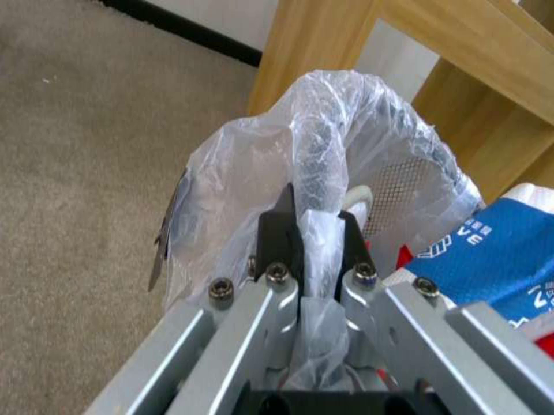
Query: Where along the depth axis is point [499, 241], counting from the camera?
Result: 6.9 inches.
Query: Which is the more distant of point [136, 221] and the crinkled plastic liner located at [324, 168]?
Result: Point [136, 221].
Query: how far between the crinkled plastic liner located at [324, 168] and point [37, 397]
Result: 17.4 inches.
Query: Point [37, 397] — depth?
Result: 13.6 inches.
